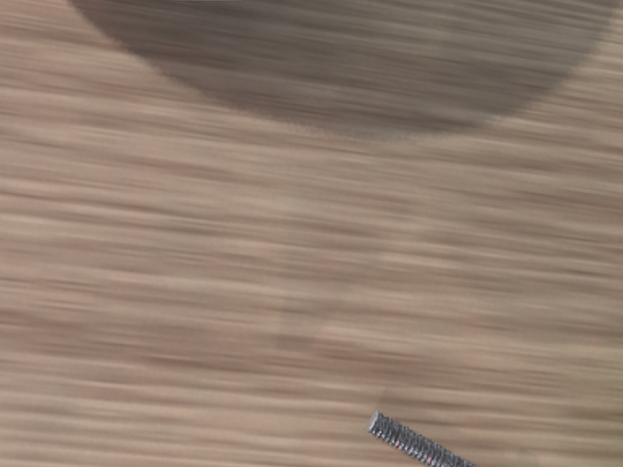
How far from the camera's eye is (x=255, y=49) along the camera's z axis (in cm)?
21.3

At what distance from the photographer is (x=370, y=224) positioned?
0.659 ft

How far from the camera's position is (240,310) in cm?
18.9

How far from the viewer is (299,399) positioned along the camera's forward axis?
0.603 ft

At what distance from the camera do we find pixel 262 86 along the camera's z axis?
0.21m

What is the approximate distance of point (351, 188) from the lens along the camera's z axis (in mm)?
203

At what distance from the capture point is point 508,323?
7.76 inches

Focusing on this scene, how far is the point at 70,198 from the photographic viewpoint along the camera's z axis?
0.19 m

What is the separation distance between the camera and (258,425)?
7.10 inches
